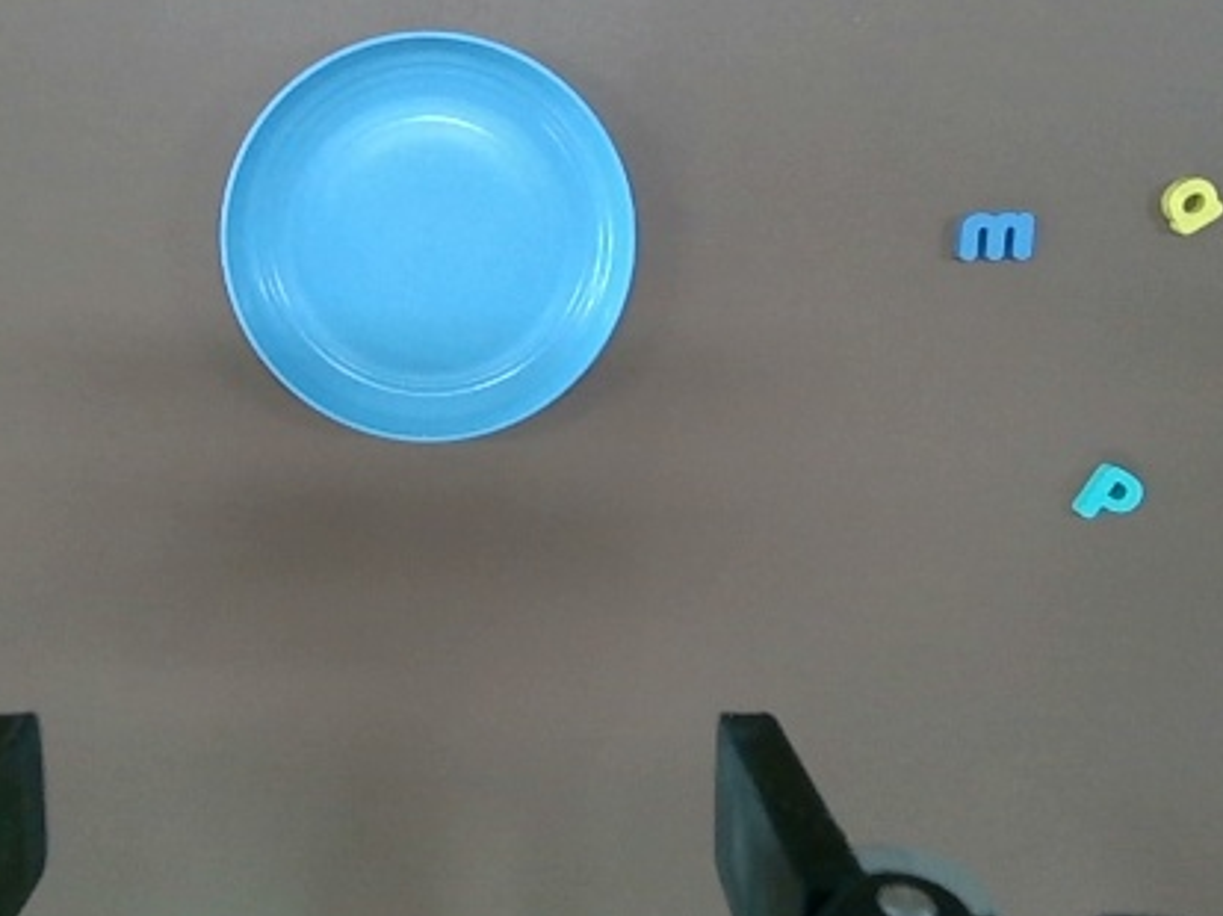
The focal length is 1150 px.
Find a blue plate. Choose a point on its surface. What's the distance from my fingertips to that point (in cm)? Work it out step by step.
Where the fingertips would meet: pixel (383, 738), depth: about 16.4 cm
Blue plate: pixel (429, 220), depth: about 55.9 cm
Forward = object depth - fingertip depth = 55.9 - 16.4 = 39.5 cm
Right of the fingertips: about -0.2 cm
Down from the fingertips: about -10.4 cm
Distance = sqrt(forward^2 + right^2 + down^2) = sqrt(39.5^2 + (-0.2)^2 + (-10.4)^2) = 40.8 cm
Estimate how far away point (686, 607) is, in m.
0.608
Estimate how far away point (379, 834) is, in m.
0.630
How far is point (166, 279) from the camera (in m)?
0.569
